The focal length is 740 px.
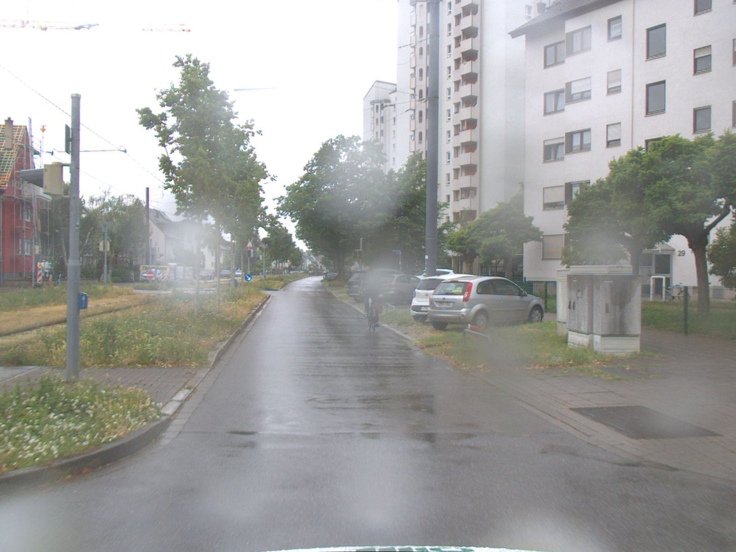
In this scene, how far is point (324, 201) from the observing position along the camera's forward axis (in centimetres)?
7409

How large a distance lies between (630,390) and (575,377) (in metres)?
1.10

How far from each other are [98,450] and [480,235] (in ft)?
128

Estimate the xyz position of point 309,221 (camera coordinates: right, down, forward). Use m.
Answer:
(-6.05, -5.47, 77.40)

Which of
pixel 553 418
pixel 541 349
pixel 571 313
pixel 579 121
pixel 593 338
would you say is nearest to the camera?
pixel 553 418

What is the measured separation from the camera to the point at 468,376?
1118cm

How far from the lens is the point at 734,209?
687 inches

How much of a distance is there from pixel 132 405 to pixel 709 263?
18.3 meters

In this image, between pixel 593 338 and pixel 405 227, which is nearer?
pixel 593 338

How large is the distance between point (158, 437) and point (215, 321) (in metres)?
11.3

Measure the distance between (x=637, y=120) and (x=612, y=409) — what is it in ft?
110

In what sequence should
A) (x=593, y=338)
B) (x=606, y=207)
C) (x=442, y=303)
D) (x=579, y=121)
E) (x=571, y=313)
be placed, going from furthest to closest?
(x=579, y=121) > (x=606, y=207) > (x=442, y=303) > (x=571, y=313) > (x=593, y=338)

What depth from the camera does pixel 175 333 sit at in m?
14.4

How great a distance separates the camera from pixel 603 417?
8.01 metres

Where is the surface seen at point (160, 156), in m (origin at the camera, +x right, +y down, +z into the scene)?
(-5.31, -2.91, 19.05)

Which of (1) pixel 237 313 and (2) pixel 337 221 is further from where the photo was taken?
(2) pixel 337 221

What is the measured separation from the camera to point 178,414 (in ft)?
26.3

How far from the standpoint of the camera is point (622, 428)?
7522mm

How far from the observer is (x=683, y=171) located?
20.0 m

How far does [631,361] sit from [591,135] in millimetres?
30840

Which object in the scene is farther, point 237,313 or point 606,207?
point 606,207

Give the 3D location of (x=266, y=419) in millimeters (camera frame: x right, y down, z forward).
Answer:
(-1055, 1422, 7743)

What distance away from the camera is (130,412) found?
6868 millimetres
